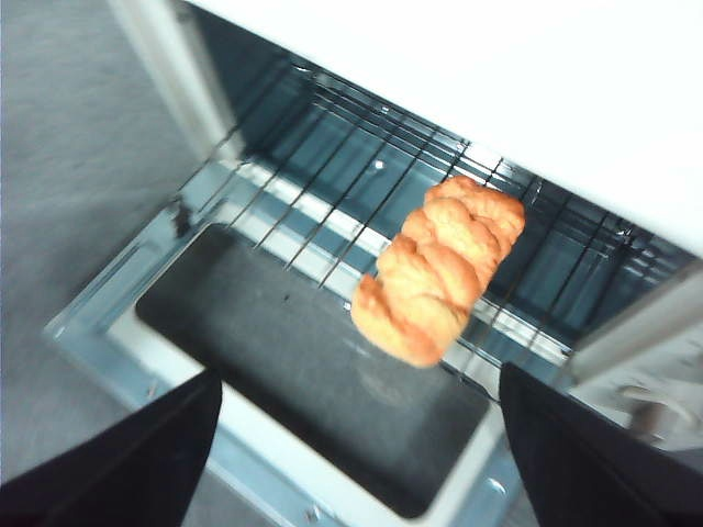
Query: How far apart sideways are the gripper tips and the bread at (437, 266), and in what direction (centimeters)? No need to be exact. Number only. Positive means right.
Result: 4
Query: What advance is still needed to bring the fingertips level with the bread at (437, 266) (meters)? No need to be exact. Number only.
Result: 0.11
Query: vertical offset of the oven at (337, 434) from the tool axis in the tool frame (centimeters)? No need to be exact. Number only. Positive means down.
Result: 15
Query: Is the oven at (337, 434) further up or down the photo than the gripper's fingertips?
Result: down
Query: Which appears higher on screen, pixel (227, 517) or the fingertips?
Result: the fingertips
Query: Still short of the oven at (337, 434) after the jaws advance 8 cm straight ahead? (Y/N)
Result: Y
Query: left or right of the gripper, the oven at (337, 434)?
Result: left
